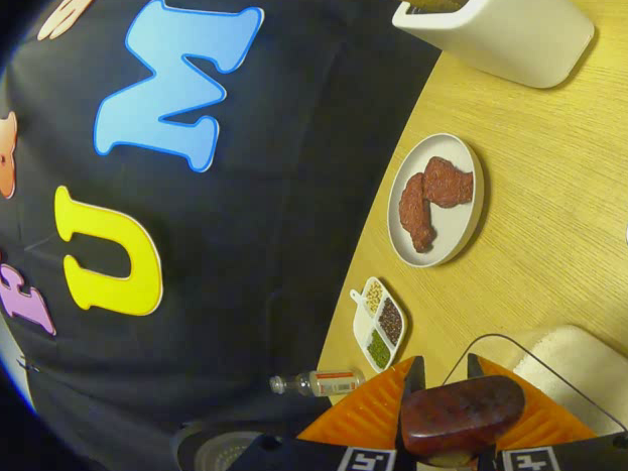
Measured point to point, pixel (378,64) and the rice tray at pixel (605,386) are 68.2 cm apart.
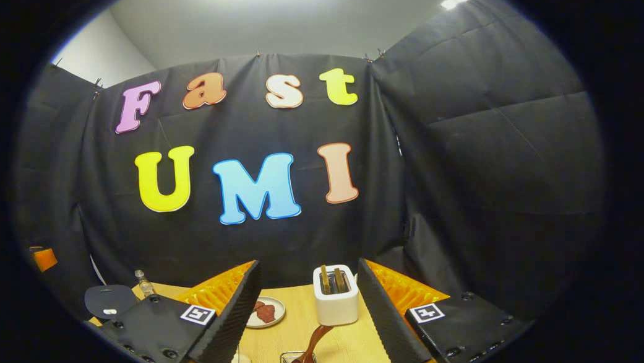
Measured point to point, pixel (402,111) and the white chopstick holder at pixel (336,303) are 100.9 cm apart.
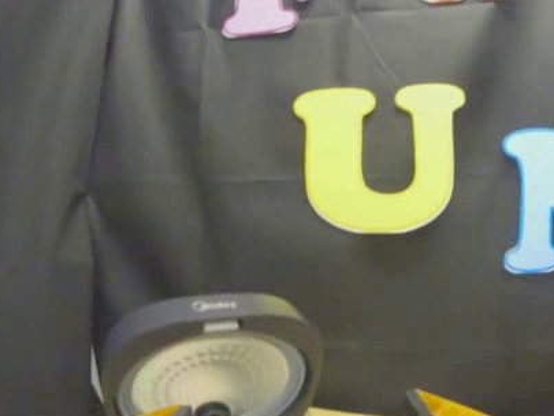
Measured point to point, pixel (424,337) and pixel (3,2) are 132.7 cm apart.
